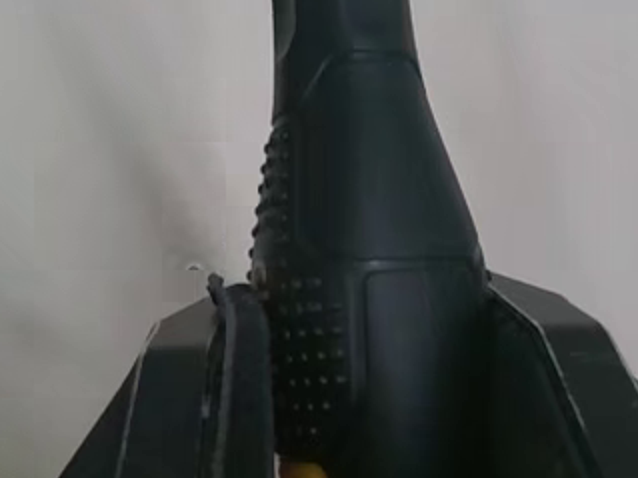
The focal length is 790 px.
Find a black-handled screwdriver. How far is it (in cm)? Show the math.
Pixel: (367, 277)
Endpoints: (262, 185), (456, 184)
Size in the image = √((456 - 262)² + (185 - 184)²) = 194 px
True size ≈ 2.1 cm
Distance = focal length · true size / size in the image = 790 · 2.1 / 194 = 8.6 cm
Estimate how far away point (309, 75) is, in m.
0.087
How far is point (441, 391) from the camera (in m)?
0.078
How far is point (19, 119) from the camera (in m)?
0.161
